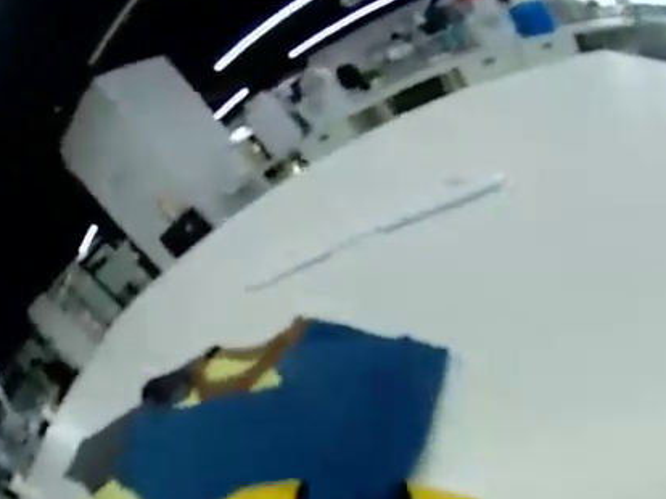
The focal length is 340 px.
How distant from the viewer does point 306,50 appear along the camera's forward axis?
5.55 meters

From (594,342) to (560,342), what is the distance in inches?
0.64

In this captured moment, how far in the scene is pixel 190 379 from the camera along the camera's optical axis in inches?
11.70

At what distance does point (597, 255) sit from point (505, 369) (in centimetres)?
8.6

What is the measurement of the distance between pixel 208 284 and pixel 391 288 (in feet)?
1.48

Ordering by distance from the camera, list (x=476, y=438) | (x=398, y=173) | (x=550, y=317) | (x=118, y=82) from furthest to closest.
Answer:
(x=118, y=82) > (x=398, y=173) > (x=550, y=317) > (x=476, y=438)

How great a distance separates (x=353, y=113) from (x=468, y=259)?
223.0cm

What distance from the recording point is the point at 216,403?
231mm

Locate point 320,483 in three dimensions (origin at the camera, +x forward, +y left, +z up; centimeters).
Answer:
(12.4, 0.6, -10.3)

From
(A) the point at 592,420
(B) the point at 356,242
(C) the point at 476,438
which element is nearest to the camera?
(A) the point at 592,420

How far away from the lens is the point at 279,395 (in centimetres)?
19.5

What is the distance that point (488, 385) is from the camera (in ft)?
0.41

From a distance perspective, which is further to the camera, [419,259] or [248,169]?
[248,169]

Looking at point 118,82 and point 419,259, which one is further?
point 118,82

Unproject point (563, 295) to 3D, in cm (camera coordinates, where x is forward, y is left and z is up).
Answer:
(13.7, -11.3, -1.6)

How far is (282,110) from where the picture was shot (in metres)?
2.25

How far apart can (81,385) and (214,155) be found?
2485 mm

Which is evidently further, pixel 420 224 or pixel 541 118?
pixel 541 118

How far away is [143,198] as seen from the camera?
268.0 cm

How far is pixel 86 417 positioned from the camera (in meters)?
0.53

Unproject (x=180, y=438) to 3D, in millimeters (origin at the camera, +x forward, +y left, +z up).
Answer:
(219, 125, -144)

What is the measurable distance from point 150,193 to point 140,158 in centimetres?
33.9

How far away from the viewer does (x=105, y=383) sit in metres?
0.61
